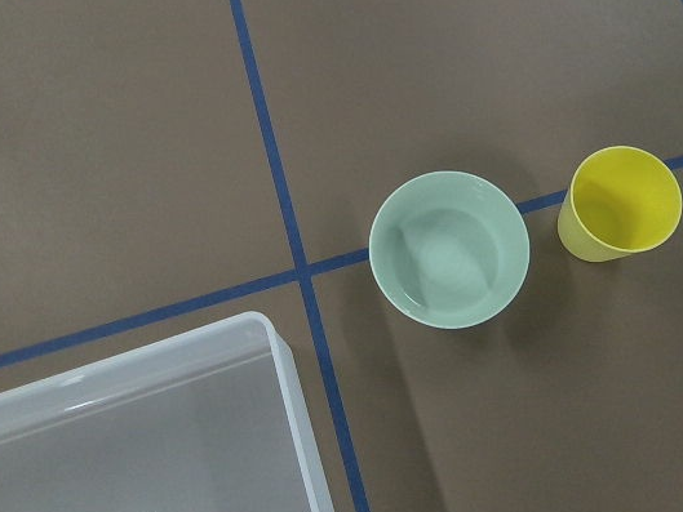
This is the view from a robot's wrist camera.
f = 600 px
i wonder if the mint-green bowl at x=448, y=237 is wider than 6 cm
Yes or no? yes
The mint-green bowl at x=448, y=237 to the yellow cup at x=622, y=201, how far, in centimetres? A rough figure will do. The distance is about 14 cm.
